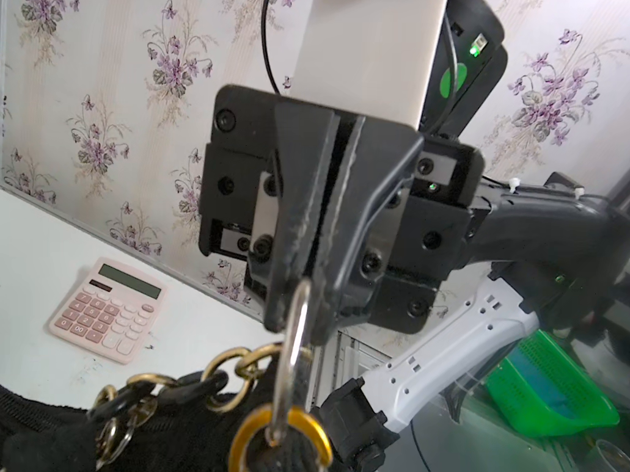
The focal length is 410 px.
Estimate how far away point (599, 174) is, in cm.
61.8
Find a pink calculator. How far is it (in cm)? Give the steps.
Position in the image: (107, 315)
Endpoints: (73, 291), (150, 328)
Span in pixels = √((150 - 73)² + (328 - 291)²) = 85 px
Physical span ≈ 12.2 cm
Depth = focal length · physical span / span in pixels = 410 · 12.2 / 85 = 58.8 cm
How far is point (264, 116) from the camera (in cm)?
14.0
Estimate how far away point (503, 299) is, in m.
0.438
